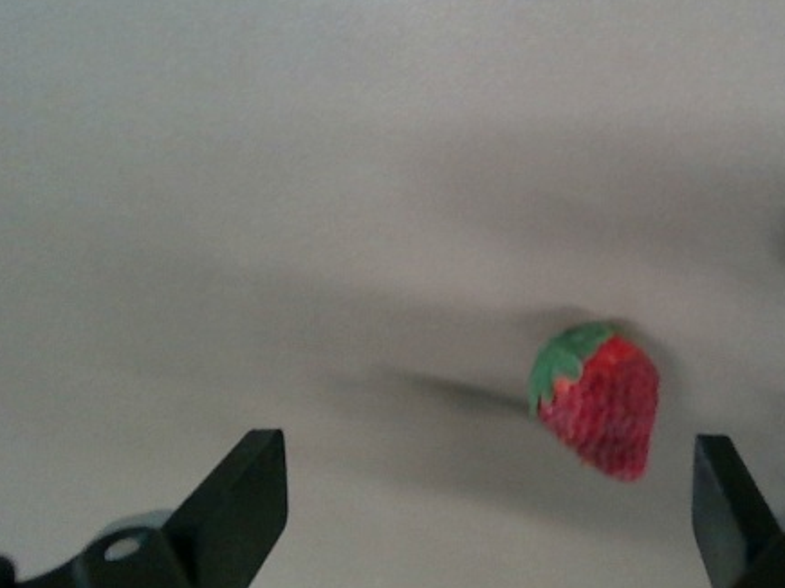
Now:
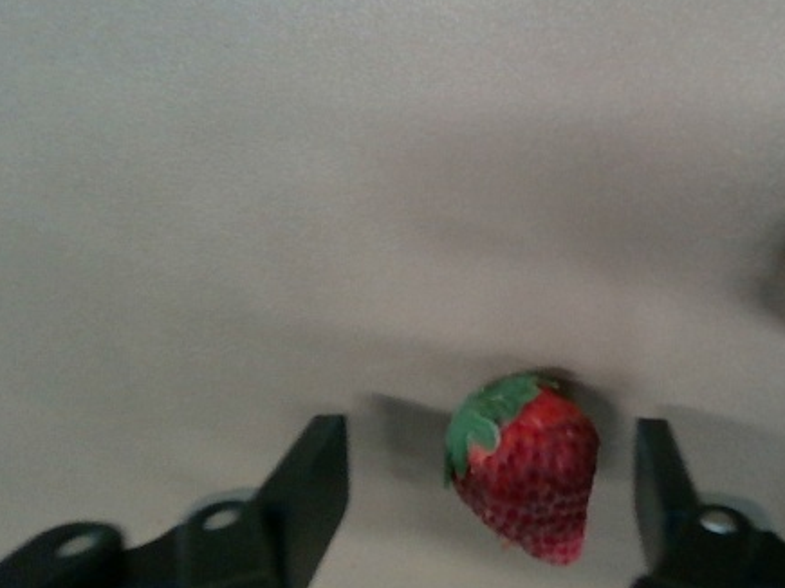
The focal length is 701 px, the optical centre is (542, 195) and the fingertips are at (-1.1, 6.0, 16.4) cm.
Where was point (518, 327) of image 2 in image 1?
[583, 286]
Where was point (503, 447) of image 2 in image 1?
[585, 378]
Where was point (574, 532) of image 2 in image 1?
[641, 451]
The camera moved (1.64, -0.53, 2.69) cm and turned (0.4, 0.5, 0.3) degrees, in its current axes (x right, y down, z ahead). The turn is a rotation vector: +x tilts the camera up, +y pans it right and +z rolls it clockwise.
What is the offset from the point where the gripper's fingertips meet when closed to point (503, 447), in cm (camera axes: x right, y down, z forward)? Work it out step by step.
In image 1: (585, 378)
Lens distortion: small
Without the rotation = (585, 378) rotated by (-0.4, -0.5, -0.3) degrees = (580, 383)
Disparity in x = 580 - 503 = 77 px
Pixels from centre = 580 - 542 = 38 px
Depth = (focal length * move right - pixels from centre * move ahead) / disparity = (701 * 1.64 - 38 * 2.69) / 77 = (1149.64 - 102.22) / 77 = 1047.42 / 77 = 13.6 cm
Right of the camera = (x - centre x) * depth / focal length = (503 - 542) * 13.6 / 701 = -0.8 cm
Down from the camera = (y - centre y) * depth / focal length = (447 - 195) * 13.6 / 701 = 4.9 cm
Offset = (right, down, depth) - fingertips = (-0.8, 4.9, 13.6) - (-1.1, 6.0, 16.4) = (0.3, -1.1, -2.8) cm
Is that point where the fingertips would close? maybe
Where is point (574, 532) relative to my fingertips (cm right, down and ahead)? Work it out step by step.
In image 1: (641, 451)
Lens distortion: small
Without the rotation = (641, 451) rotated by (-0.4, -0.5, -0.3) degrees = (636, 456)
Disparity in y = 456 - 532 = -76 px
Pixels from centre = 456 - 195 = 261 px
Depth = (focal length * move down - pixels from centre * move ahead) / disparity = (701 * (-0.53) - 261 * 2.69) / (-76) = (-371.53 - 702.09) / (-76) = -1073.62 / (-76) = 14.1 cm
Right of the camera = (x - centre x) * depth / focal length = (574 - 542) * 14.1 / 701 = 0.6 cm
Down from the camera = (y - centre y) * depth / focal length = (532 - 195) * 14.1 / 701 = 6.8 cm
Offset = (right, down, depth) - fingertips = (0.6, 6.8, 14.1) - (-1.1, 6.0, 16.4) = (1.7, 0.8, -2.3) cm
Is that point where the fingertips would close? yes
